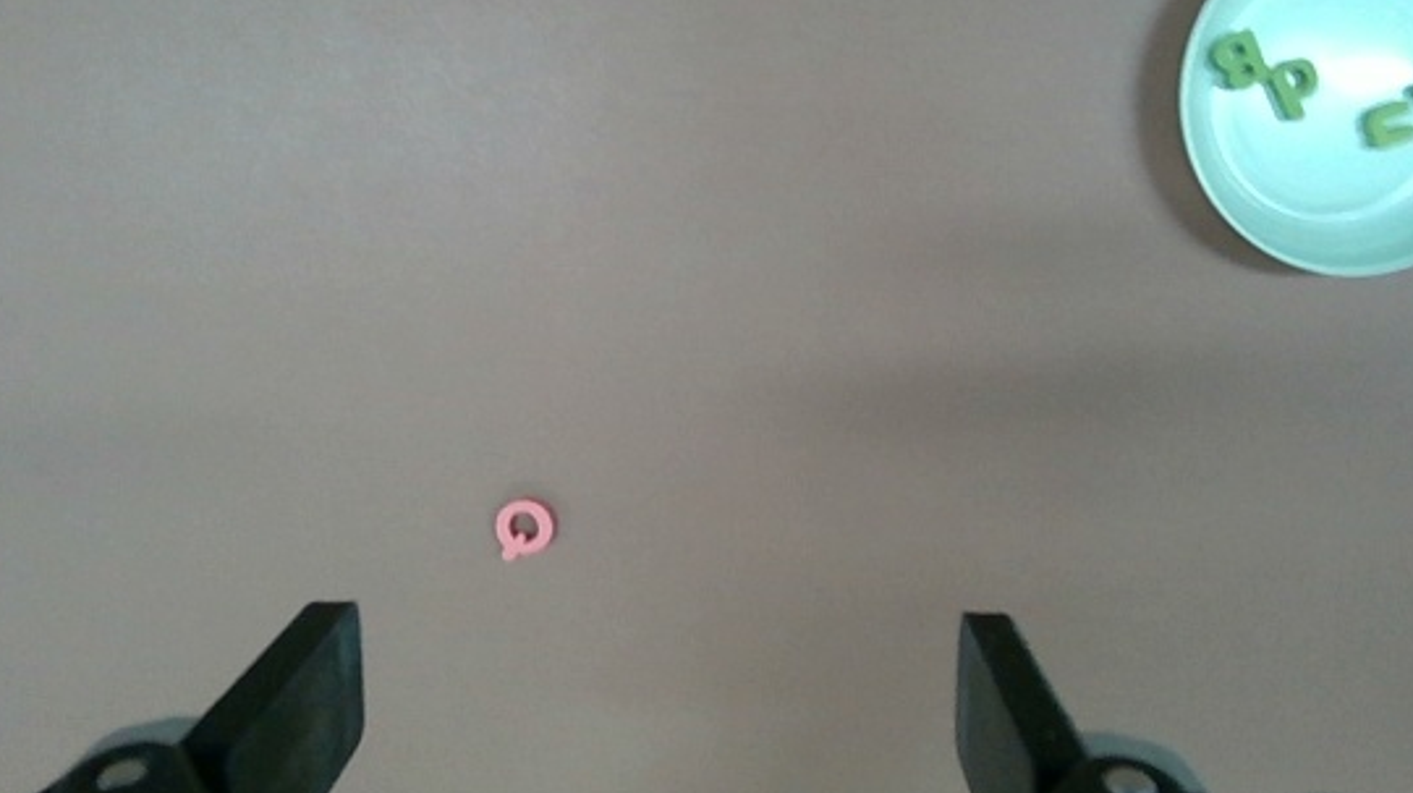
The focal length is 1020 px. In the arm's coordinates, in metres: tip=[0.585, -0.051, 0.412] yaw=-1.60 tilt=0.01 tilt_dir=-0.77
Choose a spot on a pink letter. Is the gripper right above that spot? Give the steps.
Pink letter: at (524, 532)
Where the gripper would land: (704, 328)
Error right in the picture ≈ -0.106 m
Error up in the picture ≈ -0.118 m
Picture right, in the arm's axes = (cos(yaw), sin(yaw)) = (cos(-1.60), sin(-1.60)) = (-0.029, -1.000)
Picture up, in the arm's axes = (-sin(yaw), cos(yaw)) = (1.000, -0.029)
Move = error right * picture right + error up * picture up = -0.106 * (-0.029, -1.000) + (-0.118) * (1.000, -0.029) = (-0.115, 0.109) m
Target = tip + move = (0.585, -0.051) + (-0.115, 0.109) = (0.470, 0.058) m
Length of the move = sqrt((-0.115)^2 + 0.109^2) = 0.158 m
Lined up (within 0.02 m)? 0.158 >= 0.02, so no
